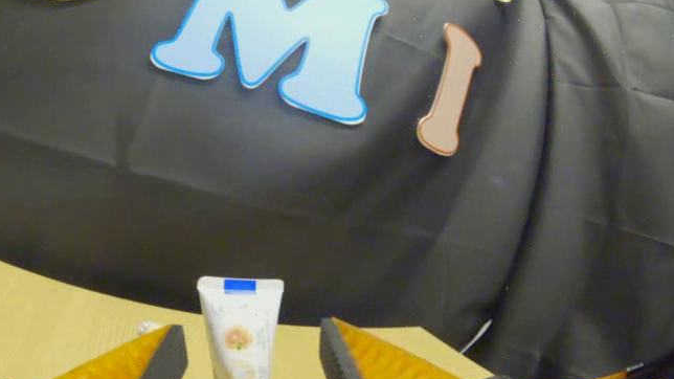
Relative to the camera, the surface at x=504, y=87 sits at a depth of 93.7cm.
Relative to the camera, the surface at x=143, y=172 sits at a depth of 51.2cm.
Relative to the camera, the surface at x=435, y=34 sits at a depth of 77.4cm.
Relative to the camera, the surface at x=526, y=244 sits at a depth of 102.2cm.
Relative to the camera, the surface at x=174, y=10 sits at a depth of 49.7cm.
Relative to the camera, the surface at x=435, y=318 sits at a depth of 97.0cm.
